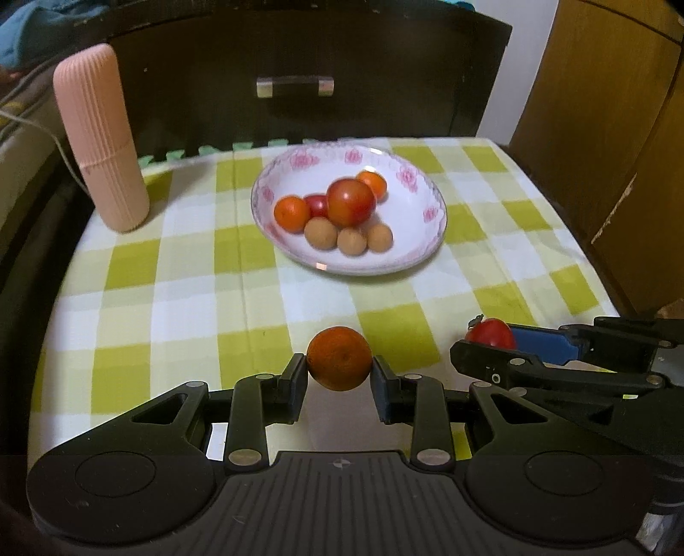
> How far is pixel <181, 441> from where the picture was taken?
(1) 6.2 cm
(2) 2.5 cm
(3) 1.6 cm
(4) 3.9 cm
(1)
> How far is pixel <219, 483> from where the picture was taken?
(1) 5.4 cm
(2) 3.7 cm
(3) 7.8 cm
(1)
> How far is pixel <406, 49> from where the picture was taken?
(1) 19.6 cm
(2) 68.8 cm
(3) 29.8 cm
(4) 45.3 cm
(3)
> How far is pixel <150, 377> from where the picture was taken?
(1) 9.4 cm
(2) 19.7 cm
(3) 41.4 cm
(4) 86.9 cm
(2)
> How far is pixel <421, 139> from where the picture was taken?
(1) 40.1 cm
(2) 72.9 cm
(1)
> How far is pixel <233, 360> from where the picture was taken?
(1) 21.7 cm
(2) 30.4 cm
(1)
